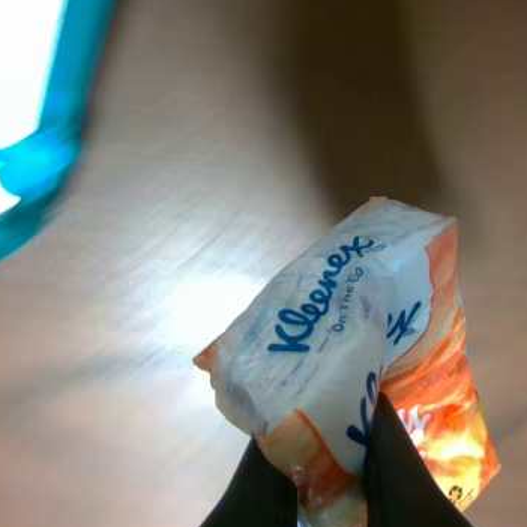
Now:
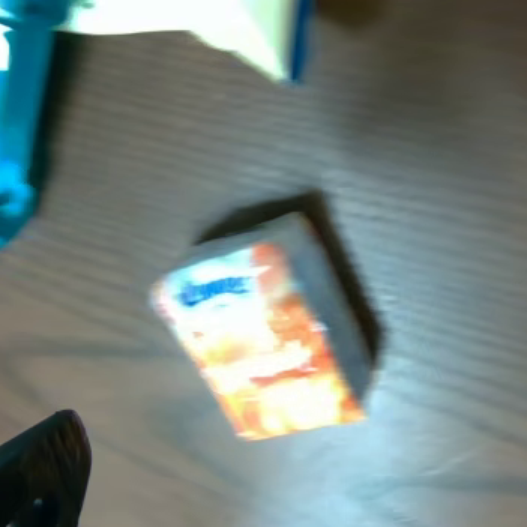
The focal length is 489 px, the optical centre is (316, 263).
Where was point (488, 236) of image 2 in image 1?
out of view
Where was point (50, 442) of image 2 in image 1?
on the gripper
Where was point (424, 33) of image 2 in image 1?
out of view
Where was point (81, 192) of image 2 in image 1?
[138, 152]
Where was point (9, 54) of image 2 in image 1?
out of view
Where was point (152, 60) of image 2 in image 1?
out of view
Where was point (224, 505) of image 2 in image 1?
hidden
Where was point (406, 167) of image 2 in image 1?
out of view
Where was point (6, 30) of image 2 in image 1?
out of view
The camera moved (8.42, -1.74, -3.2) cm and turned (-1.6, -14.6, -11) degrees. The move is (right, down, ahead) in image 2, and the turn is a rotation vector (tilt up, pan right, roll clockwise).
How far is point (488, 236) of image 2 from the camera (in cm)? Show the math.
Match in image 1: out of view, so can't triangulate
Depth ≈ 15.5 cm
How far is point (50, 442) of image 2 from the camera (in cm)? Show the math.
Match in image 1: it moves with the camera, so can't triangulate
Depth ≈ 8.2 cm
